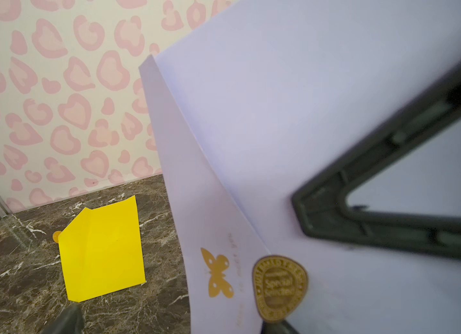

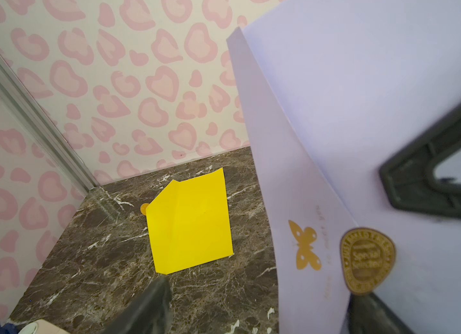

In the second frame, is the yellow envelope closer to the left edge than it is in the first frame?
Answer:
No
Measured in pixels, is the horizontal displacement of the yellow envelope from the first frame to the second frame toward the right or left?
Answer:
Right
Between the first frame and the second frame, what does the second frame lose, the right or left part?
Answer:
Right
